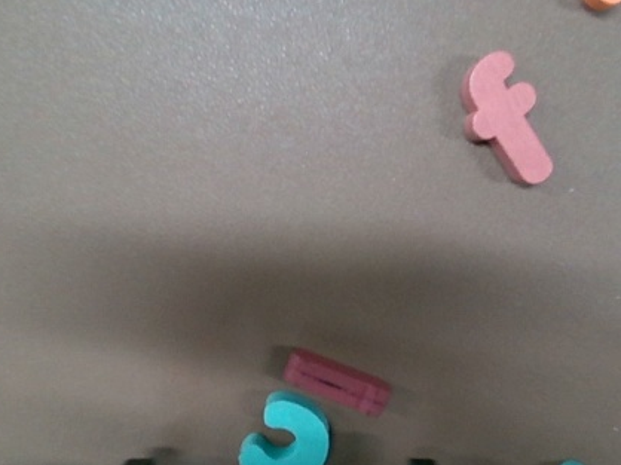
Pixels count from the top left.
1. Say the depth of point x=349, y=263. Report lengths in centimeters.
15.1 cm
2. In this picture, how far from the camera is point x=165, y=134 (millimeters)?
146 mm
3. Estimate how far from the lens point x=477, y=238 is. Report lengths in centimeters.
15.1 cm
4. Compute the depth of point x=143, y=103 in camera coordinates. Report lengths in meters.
0.145 m
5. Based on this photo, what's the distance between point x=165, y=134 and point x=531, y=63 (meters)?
0.093 m
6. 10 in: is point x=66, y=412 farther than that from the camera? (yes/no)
no
